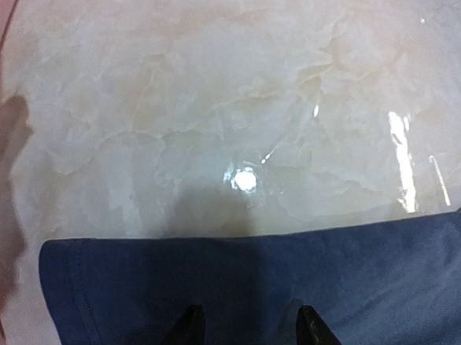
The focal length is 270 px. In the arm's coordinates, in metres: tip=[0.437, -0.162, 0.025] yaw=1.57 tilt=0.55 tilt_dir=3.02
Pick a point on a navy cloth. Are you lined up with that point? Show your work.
Navy cloth: pixel (407, 291)
Where the gripper would land: (248, 310)
Offset right in the picture: about 0.080 m
Offset up in the picture: about 0.000 m
Picture right, in the arm's axes = (cos(yaw), sin(yaw)) = (cos(1.57), sin(1.57)) = (0.001, 1.000)
Picture up, in the arm's axes = (-sin(yaw), cos(yaw)) = (-1.000, 0.001)
Move = offset right * picture right + offset up * picture up = 0.080 * (0.001, 1.000) + 0.000 * (-1.000, 0.001) = (0.000, 0.080) m
Target = tip + move = (0.437, -0.162) + (0.000, 0.080) = (0.437, -0.082) m
Distance to move = sqrt(0.000^2 + 0.080^2) = 0.080 m
Lined up (within 0.02 m)? 0.080 >= 0.02, so no
